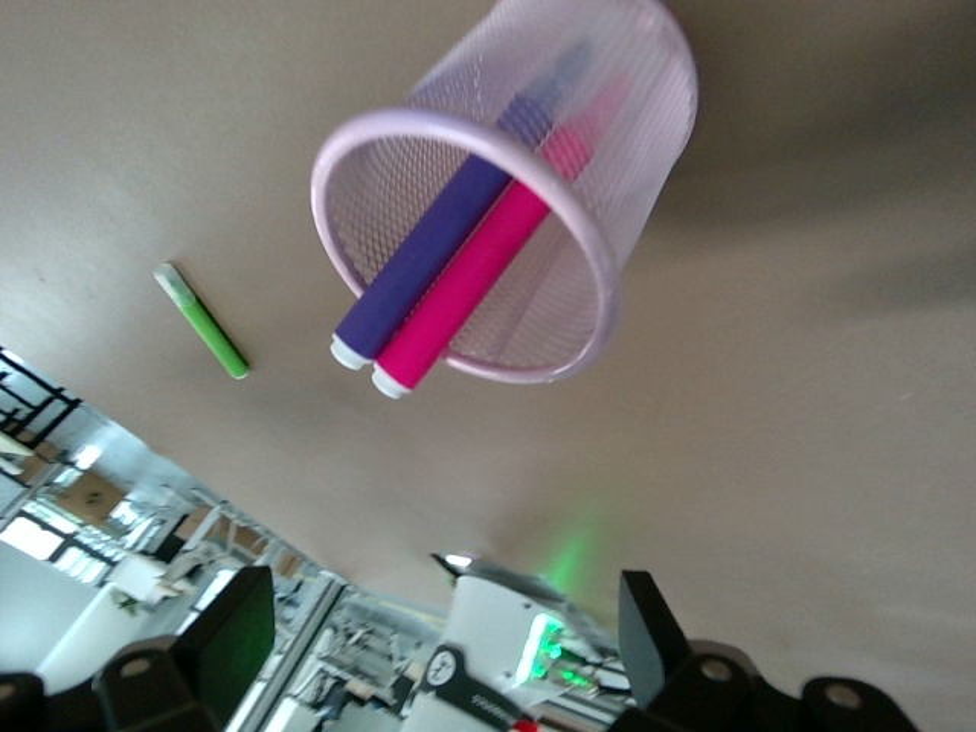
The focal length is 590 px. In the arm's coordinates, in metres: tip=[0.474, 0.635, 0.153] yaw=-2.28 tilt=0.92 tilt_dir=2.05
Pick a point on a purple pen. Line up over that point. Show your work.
Purple pen: pixel (427, 253)
Where the gripper would land: (620, 242)
Gap right in the image ≈ -0.030 m
Gap up in the image ≈ 0.067 m
Image right, in the arm's axes = (cos(yaw), sin(yaw)) = (cos(-2.28), sin(-2.28)) = (-0.651, -0.759)
Image up, in the arm's axes = (-sin(yaw), cos(yaw)) = (0.759, -0.651)
Move = gap right * image right + gap up * image up = -0.030 * (-0.651, -0.759) + 0.067 * (0.759, -0.651) = (0.070, -0.021) m
New position = tip + move = (0.474, 0.635) + (0.070, -0.021) = (0.544, 0.614) m
Length of the move = sqrt(0.070^2 + (-0.021)^2) = 0.073 m
Lined up before moving (within 0.02 m)? 0.073 >= 0.02, so no
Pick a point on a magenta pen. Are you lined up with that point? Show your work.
Magenta pen: pixel (478, 282)
Where the gripper would land: (620, 242)
Gap right in the image ≈ -0.016 m
Gap up in the image ≈ 0.061 m (as if seen from straight overhead; perspective puts the point's pixel below the landing spot)
Image right, in the arm's axes = (cos(yaw), sin(yaw)) = (cos(-2.28), sin(-2.28)) = (-0.651, -0.759)
Image up, in the arm's axes = (-sin(yaw), cos(yaw)) = (0.759, -0.651)
Move = gap right * image right + gap up * image up = -0.016 * (-0.651, -0.759) + 0.061 * (0.759, -0.651) = (0.057, -0.028) m
New position = tip + move = (0.474, 0.635) + (0.057, -0.028) = (0.531, 0.607) m
Length of the move = sqrt(0.057^2 + (-0.028)^2) = 0.064 m
Lined up (within 0.02 m)? 0.064 >= 0.02, so no
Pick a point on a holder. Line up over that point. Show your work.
Holder: pixel (641, 109)
Where the gripper would land: (620, 242)
Gap right in the image ≈ 0.005 m
Gap up in the image ≈ 0.082 m
Image right, in the arm's axes = (cos(yaw), sin(yaw)) = (cos(-2.28), sin(-2.28)) = (-0.651, -0.759)
Image up, in the arm's axes = (-sin(yaw), cos(yaw)) = (0.759, -0.651)
Move = gap right * image right + gap up * image up = 0.005 * (-0.651, -0.759) + 0.082 * (0.759, -0.651) = (0.059, -0.057) m
New position = tip + move = (0.474, 0.635) + (0.059, -0.057) = (0.533, 0.578) m
Length of the move = sqrt(0.059^2 + (-0.057)^2) = 0.082 m
Lined up before moving (within 0.02 m)? 0.082 >= 0.02, so no
